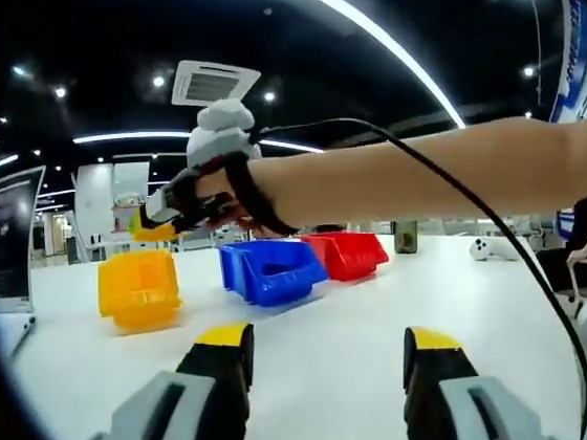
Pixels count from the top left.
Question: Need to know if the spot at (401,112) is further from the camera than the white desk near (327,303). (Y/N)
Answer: Y

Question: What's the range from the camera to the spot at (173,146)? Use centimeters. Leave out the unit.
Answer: 414.0

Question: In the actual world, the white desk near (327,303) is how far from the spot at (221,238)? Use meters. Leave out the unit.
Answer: 3.119

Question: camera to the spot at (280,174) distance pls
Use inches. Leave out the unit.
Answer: 6.8

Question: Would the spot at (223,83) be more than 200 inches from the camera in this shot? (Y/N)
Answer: N

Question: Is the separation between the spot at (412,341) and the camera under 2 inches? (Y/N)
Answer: N

